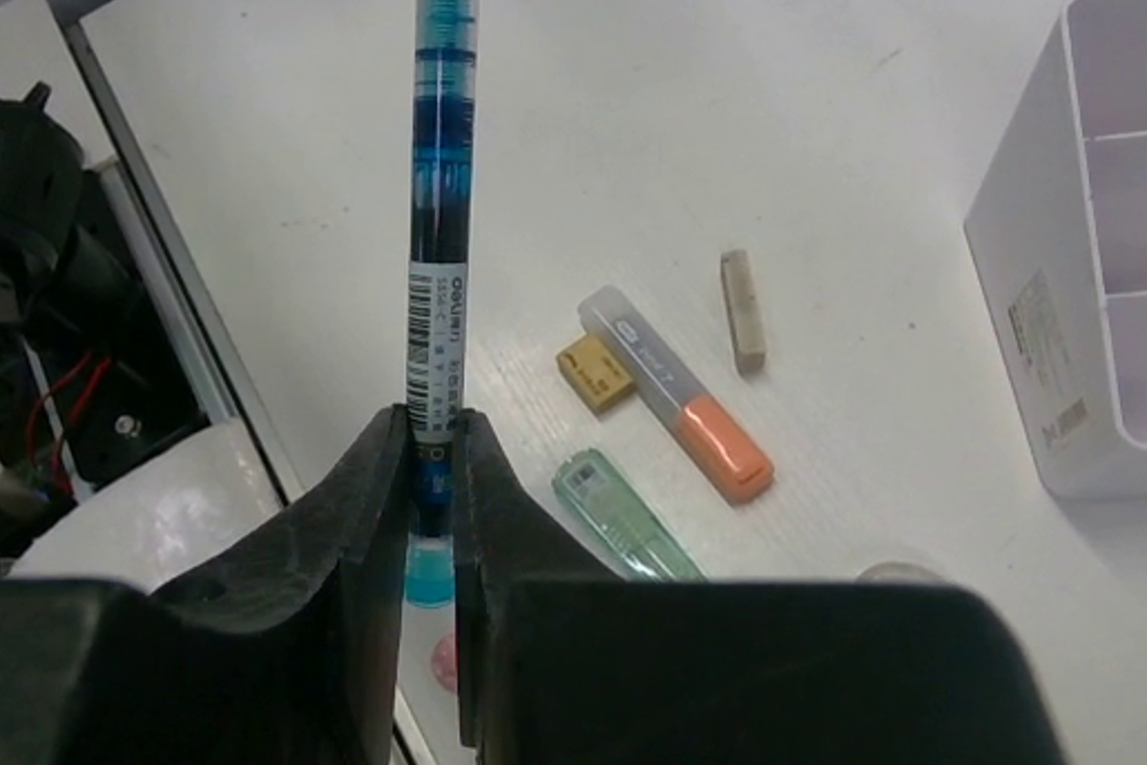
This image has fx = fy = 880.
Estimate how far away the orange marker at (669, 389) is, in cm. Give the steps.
Real span: about 11.7 cm
Opposite edges: (591, 297), (758, 492)
Apparent span = sqrt((758 - 591)^2 + (492 - 297)^2) = 257 px
Distance from the camera = focal length * real span / apparent span = 880 * 11.7 / 257 = 40.1 cm
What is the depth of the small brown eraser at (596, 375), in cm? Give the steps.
Real span: about 3.3 cm
Opposite edges: (571, 344), (616, 400)
Apparent span = sqrt((616 - 571)^2 + (400 - 344)^2) = 72 px
Distance from the camera = focal length * real span / apparent span = 880 * 3.3 / 72 = 40.3 cm
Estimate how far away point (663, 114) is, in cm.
48.0
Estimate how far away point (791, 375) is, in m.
0.398
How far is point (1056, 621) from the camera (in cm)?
33.4
